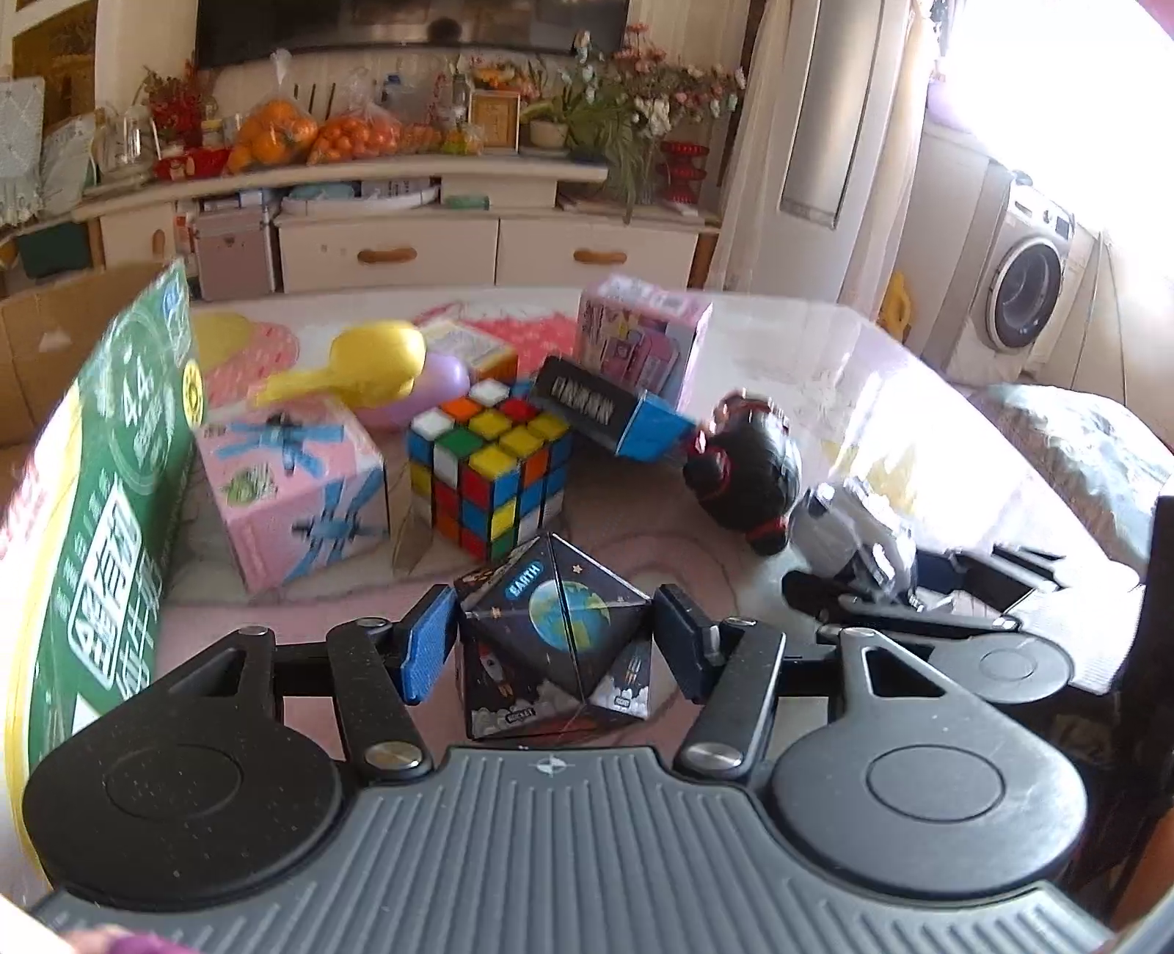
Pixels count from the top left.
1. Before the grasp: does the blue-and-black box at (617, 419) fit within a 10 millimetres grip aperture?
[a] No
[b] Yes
[a]
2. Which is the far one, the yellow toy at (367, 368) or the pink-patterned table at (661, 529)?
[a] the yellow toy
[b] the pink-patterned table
[b]
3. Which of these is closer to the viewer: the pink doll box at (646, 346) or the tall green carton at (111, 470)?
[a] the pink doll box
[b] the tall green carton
[b]
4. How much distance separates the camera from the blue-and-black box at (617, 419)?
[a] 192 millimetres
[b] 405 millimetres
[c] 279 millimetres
[a]
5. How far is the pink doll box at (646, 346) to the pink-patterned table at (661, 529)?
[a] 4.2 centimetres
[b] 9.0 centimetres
[b]
